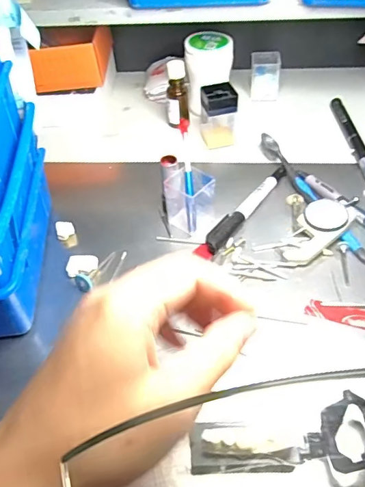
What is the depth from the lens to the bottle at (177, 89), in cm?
51.2
